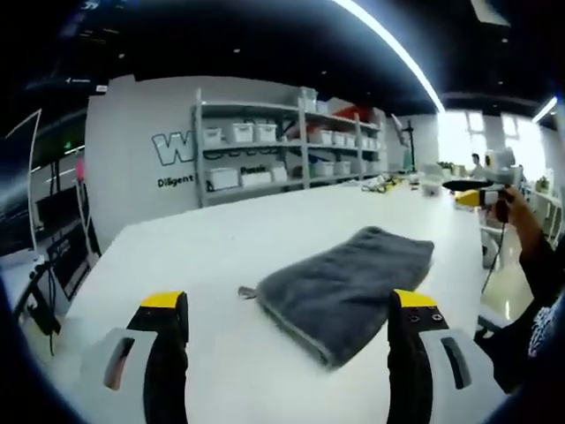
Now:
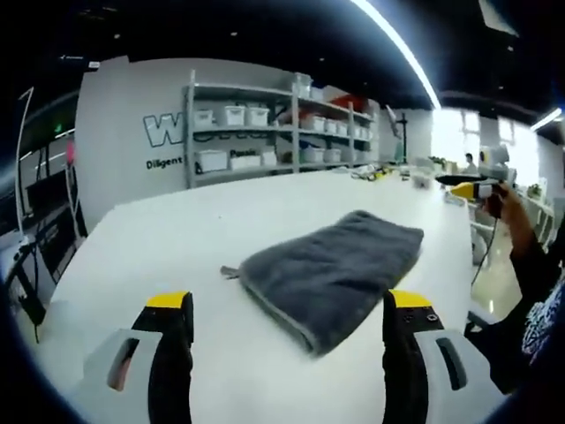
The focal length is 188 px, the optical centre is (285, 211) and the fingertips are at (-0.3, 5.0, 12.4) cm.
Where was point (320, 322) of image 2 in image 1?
[333, 339]
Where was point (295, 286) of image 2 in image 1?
[308, 305]
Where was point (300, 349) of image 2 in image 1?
[316, 363]
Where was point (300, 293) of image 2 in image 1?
[313, 312]
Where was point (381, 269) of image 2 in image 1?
[392, 285]
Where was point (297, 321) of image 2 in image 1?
[312, 338]
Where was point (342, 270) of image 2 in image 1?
[353, 288]
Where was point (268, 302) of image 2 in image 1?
[286, 320]
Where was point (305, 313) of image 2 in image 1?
[318, 330]
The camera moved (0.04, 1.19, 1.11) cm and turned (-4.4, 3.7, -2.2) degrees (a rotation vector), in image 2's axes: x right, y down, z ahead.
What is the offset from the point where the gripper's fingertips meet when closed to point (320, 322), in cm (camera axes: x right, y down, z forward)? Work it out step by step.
Match in image 1: (333, 339)
Lens distortion: too large to triangulate
Depth ≈ 16.0 cm
Right of the camera ≈ 3.4 cm
Down from the camera ≈ 11.1 cm
From the fingertips = (right, down, depth) - fingertips = (3.4, 11.1, 16.0) - (-0.3, 5.0, 12.4) = (3.7, 6.1, 3.6) cm
Between the fingers? no
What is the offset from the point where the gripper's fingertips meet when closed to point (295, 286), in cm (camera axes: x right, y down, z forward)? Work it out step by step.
Match in image 1: (308, 305)
Lens distortion: small
With the camera's turn undone = (308, 305) rotated by (4.4, -3.7, 2.2) degrees = (292, 288)
Shift in x = 292 - 295 = -3 px, too small to triangulate
Depth ≈ 20.8 cm
Right of the camera ≈ 1.1 cm
Down from the camera ≈ 8.9 cm
From the fingertips = (right, down, depth) - fingertips = (1.1, 8.9, 20.8) - (-0.3, 5.0, 12.4) = (1.4, 3.9, 8.4) cm
Between the fingers? no
